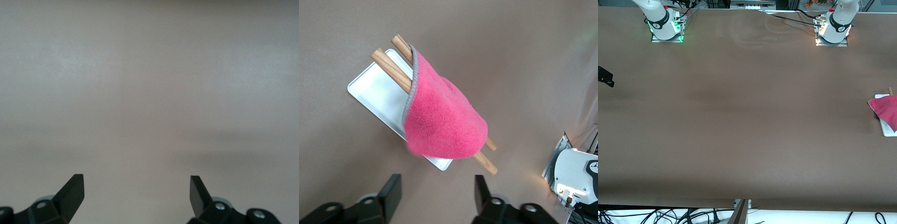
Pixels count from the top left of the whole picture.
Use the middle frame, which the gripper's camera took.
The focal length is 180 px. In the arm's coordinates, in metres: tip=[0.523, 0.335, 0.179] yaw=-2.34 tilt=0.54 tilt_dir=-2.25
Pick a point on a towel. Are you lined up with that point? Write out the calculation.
Towel: at (444, 124)
Going straight down, the gripper lands at: (391, 146)
Error right in the picture: about 0.033 m
Error up in the picture: about 0.047 m
Picture right, in the arm's axes = (cos(yaw), sin(yaw)) = (cos(-2.34), sin(-2.34)) = (-0.696, -0.718)
Picture up, in the arm's axes = (-sin(yaw), cos(yaw)) = (0.718, -0.696)
Move = error right * picture right + error up * picture up = 0.033 * (-0.696, -0.718) + 0.047 * (0.718, -0.696) = (0.011, -0.056) m
Target = tip + move = (0.523, 0.335) + (0.011, -0.056) = (0.534, 0.279) m
Length of the move = sqrt(0.011^2 + (-0.056)^2) = 0.057 m
Lined up (within 0.02 m)? 0.057 >= 0.02, so no
